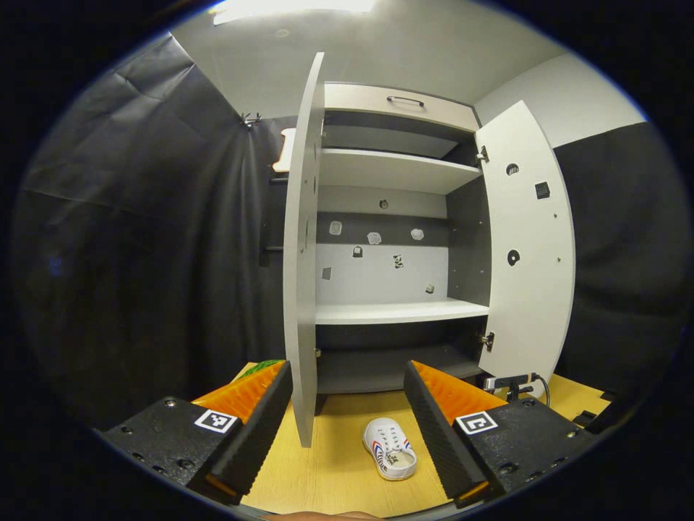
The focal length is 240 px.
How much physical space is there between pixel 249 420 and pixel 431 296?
812 millimetres

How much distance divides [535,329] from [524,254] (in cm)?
19.4

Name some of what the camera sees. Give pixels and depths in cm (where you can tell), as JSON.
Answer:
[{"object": "tabletop", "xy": [337, 477]}, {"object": "shoe cabinet", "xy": [393, 231], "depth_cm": 78.6}, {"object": "white shoe", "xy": [389, 449]}]

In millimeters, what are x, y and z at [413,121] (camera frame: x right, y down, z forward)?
(207, -494, 580)

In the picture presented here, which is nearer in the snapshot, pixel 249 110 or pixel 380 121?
pixel 380 121

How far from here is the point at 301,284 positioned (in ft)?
0.889

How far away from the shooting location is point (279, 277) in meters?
0.958

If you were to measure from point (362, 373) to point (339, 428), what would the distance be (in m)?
0.181

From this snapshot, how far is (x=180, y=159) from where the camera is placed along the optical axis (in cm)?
53.9

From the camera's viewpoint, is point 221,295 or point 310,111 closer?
point 310,111

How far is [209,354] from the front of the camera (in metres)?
0.714

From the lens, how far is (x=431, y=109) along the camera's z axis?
55.6cm

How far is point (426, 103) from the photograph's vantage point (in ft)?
1.822

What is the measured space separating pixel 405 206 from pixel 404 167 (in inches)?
8.08

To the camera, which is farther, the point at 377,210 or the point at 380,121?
the point at 377,210

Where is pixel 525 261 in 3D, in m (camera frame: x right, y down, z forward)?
(0.401, 0.001, 0.407)

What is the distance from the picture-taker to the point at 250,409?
80mm

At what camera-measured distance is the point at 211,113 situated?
0.634 meters
